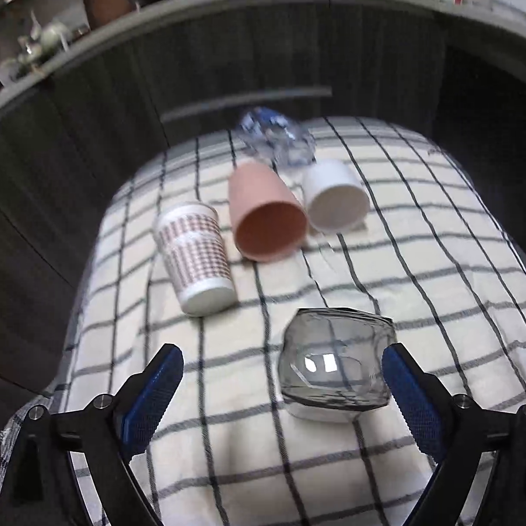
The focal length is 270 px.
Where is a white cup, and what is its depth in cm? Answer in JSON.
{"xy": [336, 194], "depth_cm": 24.9}
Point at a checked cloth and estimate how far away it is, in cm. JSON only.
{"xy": [438, 282], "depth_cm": 24.4}
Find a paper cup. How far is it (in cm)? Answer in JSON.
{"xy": [195, 256], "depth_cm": 21.7}
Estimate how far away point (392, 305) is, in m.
0.236
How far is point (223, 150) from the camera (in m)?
0.416
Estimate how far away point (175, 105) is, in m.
0.707
